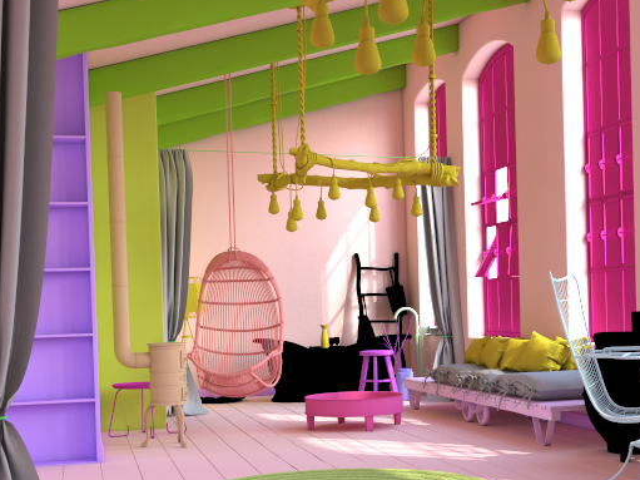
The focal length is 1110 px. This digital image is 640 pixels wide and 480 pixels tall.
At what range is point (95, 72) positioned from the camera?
30.9ft

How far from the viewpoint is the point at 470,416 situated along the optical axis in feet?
32.3

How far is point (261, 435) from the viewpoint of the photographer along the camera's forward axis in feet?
30.8

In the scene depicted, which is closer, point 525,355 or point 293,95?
point 525,355

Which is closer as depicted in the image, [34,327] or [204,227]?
[34,327]

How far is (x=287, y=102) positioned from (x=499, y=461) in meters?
7.46

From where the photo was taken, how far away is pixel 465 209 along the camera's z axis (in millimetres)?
12119

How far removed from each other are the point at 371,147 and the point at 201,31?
537 cm

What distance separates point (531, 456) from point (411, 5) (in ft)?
14.5

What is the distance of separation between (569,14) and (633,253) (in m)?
2.26

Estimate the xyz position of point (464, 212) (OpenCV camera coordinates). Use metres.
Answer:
(1.58, -0.30, 12.14)

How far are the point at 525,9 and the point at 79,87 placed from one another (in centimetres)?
431

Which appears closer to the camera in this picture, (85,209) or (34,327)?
(34,327)

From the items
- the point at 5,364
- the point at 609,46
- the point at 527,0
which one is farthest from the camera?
the point at 527,0

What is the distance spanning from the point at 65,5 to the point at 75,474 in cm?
306

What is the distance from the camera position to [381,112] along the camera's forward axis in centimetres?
1433

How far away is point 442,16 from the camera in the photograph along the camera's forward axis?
10099 millimetres

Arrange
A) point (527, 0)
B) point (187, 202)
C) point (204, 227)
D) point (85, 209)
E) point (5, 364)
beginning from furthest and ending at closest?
point (204, 227), point (187, 202), point (527, 0), point (85, 209), point (5, 364)

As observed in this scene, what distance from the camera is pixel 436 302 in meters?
12.4

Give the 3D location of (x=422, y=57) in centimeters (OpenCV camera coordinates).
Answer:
(43, -76, 470)

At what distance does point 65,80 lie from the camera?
8.39m

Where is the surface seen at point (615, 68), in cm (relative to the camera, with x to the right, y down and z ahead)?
(243, -141, 913)

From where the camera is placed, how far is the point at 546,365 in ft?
29.8
